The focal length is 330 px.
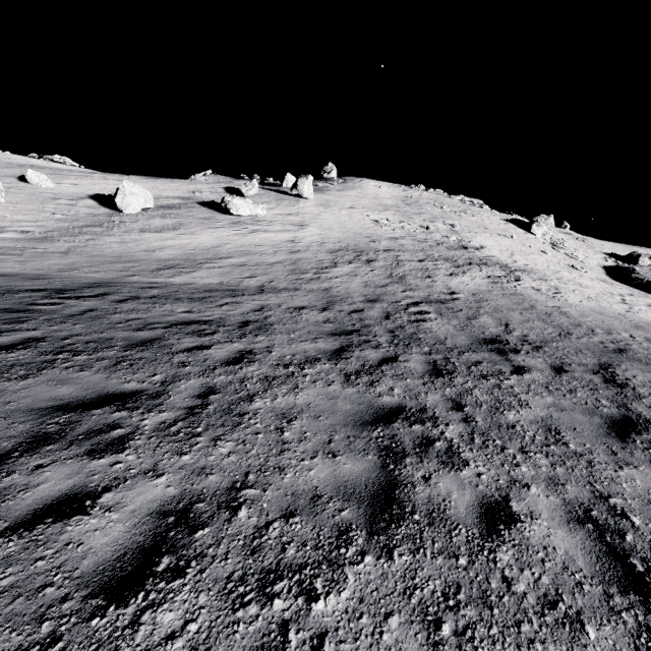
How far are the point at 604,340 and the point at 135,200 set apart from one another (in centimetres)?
2769

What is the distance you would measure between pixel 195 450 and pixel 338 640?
2394mm

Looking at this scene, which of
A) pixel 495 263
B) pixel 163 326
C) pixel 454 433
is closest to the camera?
pixel 454 433

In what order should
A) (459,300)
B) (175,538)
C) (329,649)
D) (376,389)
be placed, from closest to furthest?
1. (329,649)
2. (175,538)
3. (376,389)
4. (459,300)

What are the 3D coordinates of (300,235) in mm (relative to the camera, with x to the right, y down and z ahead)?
(-1836, -6633, 23984)

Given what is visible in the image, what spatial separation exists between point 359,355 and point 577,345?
7.33 metres

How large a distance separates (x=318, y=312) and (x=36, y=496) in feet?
27.1

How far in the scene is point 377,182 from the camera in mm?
59375

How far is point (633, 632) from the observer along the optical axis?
2.41m

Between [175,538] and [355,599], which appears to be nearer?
[355,599]

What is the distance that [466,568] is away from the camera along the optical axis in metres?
2.75

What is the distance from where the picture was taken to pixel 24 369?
206 inches

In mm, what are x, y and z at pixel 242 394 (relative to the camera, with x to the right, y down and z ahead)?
(-1319, 1093, 5180)

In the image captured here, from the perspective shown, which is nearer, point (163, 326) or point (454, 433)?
point (454, 433)

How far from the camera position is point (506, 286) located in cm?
1686

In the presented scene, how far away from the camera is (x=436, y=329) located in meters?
10.1

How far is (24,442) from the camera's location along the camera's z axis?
3645 mm

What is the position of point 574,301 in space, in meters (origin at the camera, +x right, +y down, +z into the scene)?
(12.27, -1.18, 16.06)

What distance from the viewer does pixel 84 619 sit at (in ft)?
6.95

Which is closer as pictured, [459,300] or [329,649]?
[329,649]

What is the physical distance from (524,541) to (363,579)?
1.65m

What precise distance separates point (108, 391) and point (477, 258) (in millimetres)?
24871

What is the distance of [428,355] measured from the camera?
25.5ft
